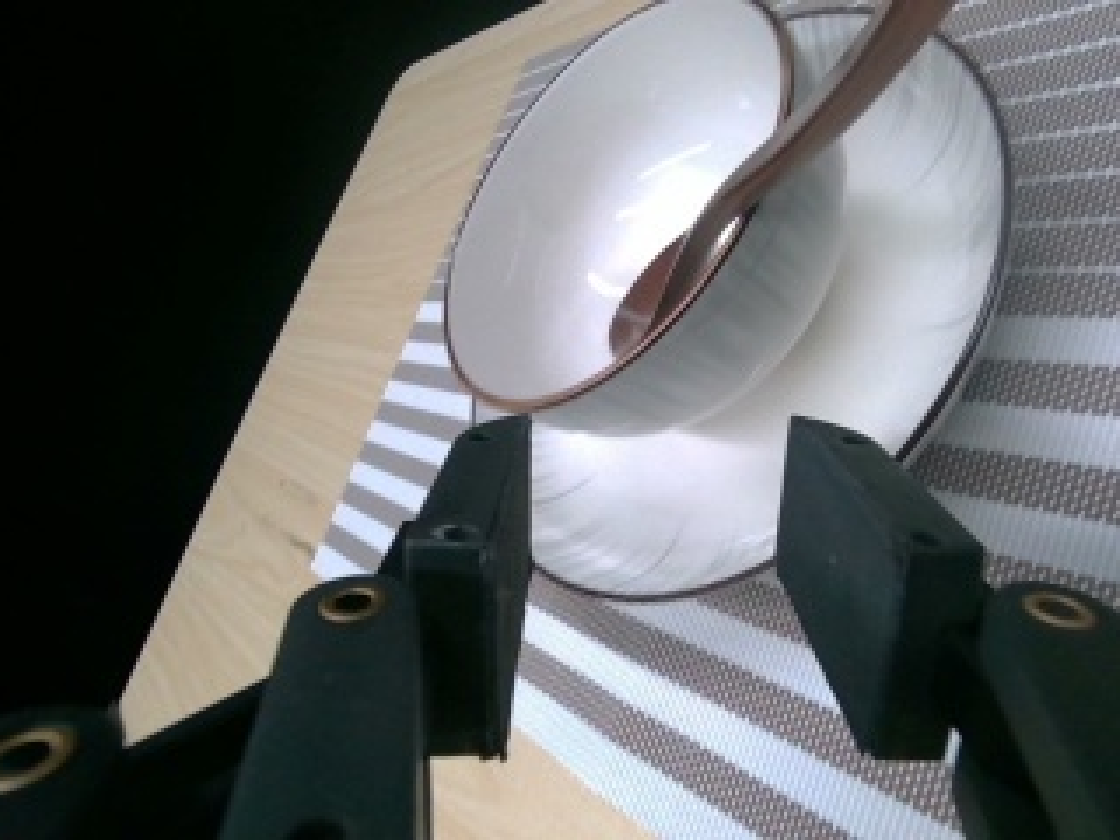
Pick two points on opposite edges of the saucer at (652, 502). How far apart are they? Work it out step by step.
Physical size ≈ 14.3 cm
Opposite edges: (574, 586), (1005, 167)
Apparent size = √((1005 − 574)² + (586 − 167)²) = 601 px
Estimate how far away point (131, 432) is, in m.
0.95
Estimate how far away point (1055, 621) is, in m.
0.07
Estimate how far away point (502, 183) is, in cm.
23.0
